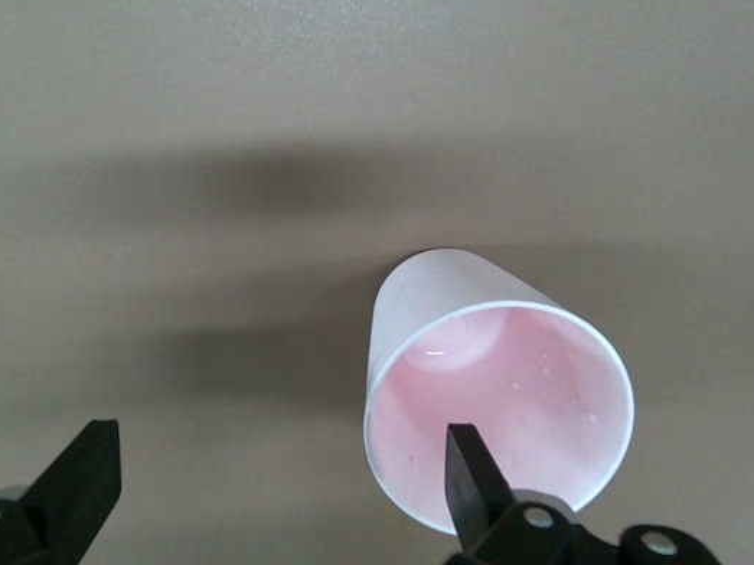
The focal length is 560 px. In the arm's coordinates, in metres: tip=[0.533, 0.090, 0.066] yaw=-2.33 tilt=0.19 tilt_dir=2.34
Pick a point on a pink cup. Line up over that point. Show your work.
Pink cup: pixel (470, 348)
Spot straight below the gripper: (296, 328)
Error right in the picture ≈ 0.073 m
Error up in the picture ≈ -0.010 m
Picture right, in the arm's axes = (cos(yaw), sin(yaw)) = (cos(-2.33), sin(-2.33)) = (-0.688, -0.725)
Picture up, in the arm's axes = (-sin(yaw), cos(yaw)) = (0.725, -0.688)
Move = error right × picture right + error up × picture up = 0.073 × (-0.688, -0.725) + (-0.010) × (0.725, -0.688) = (-0.057, -0.046) m
New position = tip + move = (0.533, 0.090) + (-0.057, -0.046) = (0.476, 0.044) m
Distance to move = √((-0.057)² + (-0.046)²) = 0.073 m
Lined up already (within 0.02 m)? 0.073 ≥ 0.02, so no
